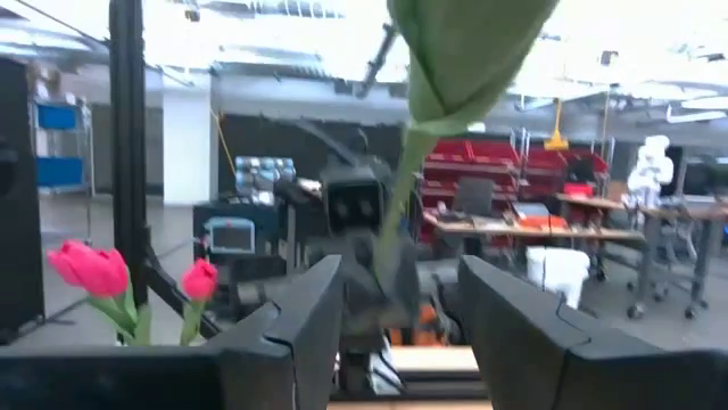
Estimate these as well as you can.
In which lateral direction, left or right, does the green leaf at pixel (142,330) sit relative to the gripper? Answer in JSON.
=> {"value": "left"}
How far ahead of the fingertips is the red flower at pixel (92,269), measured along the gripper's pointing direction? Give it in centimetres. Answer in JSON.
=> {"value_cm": 19.7}
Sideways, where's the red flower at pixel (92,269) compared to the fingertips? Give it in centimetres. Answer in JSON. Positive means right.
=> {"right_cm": -26.3}
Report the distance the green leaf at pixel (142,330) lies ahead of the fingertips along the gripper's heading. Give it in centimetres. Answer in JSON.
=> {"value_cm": 22.6}
